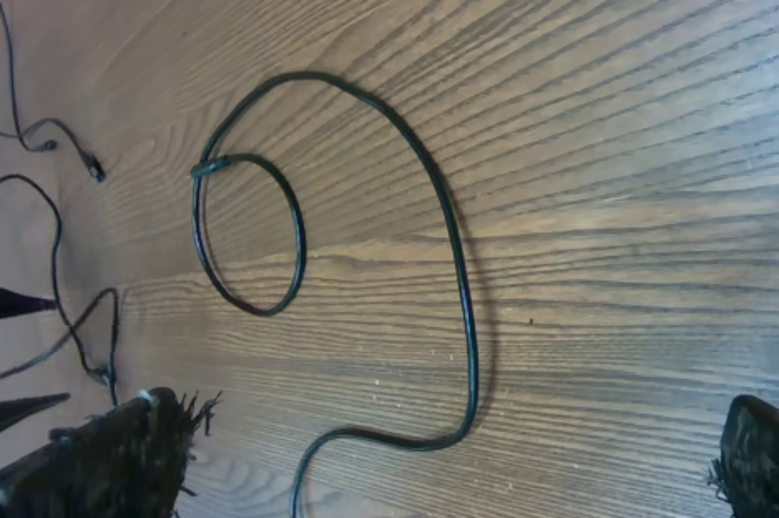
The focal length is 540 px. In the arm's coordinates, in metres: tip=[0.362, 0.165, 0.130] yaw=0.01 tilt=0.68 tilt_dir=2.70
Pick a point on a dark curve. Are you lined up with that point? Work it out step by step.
Dark curve: pixel (211, 165)
Going straight down, the gripper lands at: (681, 270)
Error right in the image ≈ -0.337 m
Error up in the image ≈ 0.030 m
Image right, in the arm's axes = (cos(yaw), sin(yaw)) = (cos(0.01), sin(0.01)) = (1.000, 0.010)
Image up, in the arm's axes = (-sin(yaw), cos(yaw)) = (-0.010, 1.000)
Move = error right * image right + error up * image up = -0.337 * (1.000, 0.010) + 0.030 * (-0.010, 1.000) = (-0.337, 0.027) m
Target = tip + move = (0.362, 0.165) + (-0.337, 0.027) = (0.025, 0.192) m
Distance to move = sqrt((-0.337)^2 + 0.027^2) = 0.338 m
Lined up (within 0.02 m)? 0.338 >= 0.02, so no
